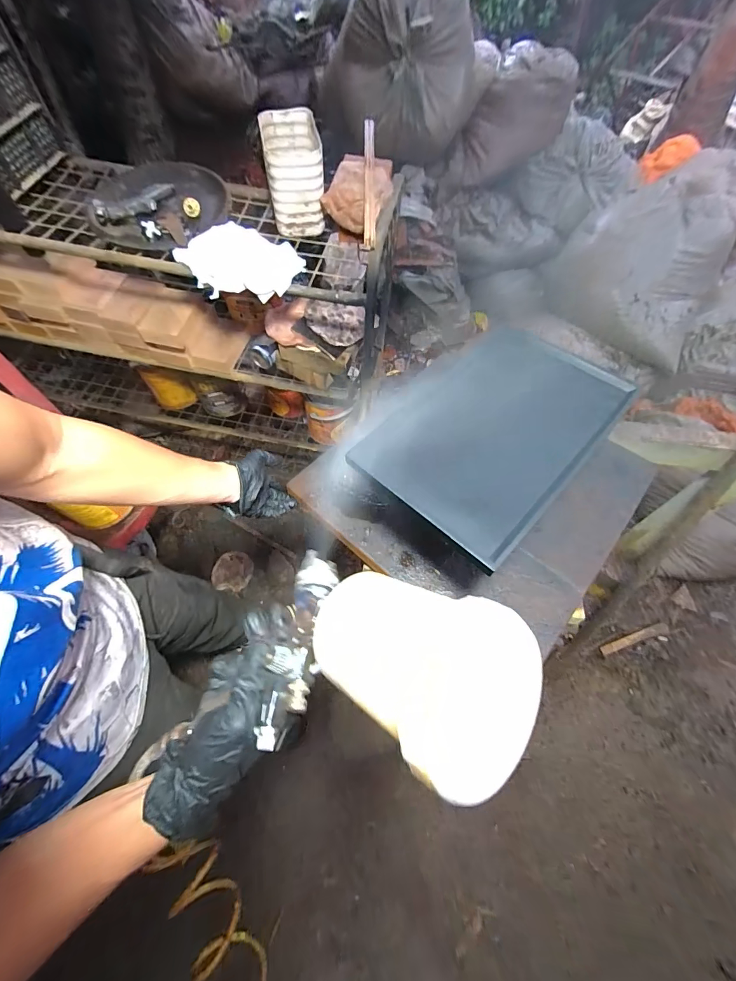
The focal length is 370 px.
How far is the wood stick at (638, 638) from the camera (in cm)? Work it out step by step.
Endpoints: (599, 651), (668, 627)
Real size ≈ 25.8 cm
Size in pixels = √((668 - 599)² + (651 - 627)²) = 73 px
Depth = focal length × real size / size in pixels = 370 × 25.8 / 73 = 130.8 cm
